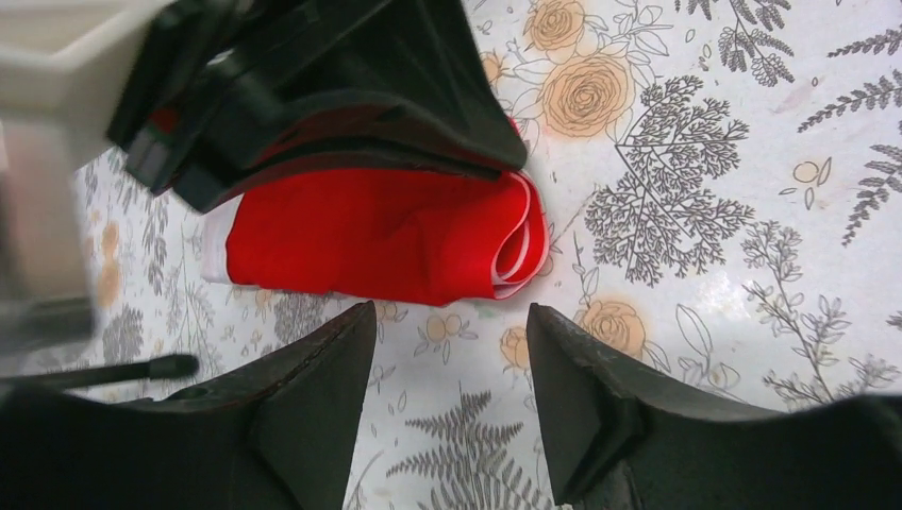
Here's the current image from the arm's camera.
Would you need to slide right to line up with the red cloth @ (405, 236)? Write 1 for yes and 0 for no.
0
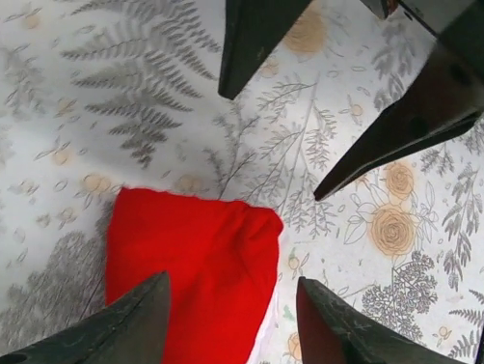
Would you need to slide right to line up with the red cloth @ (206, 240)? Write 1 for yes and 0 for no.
0
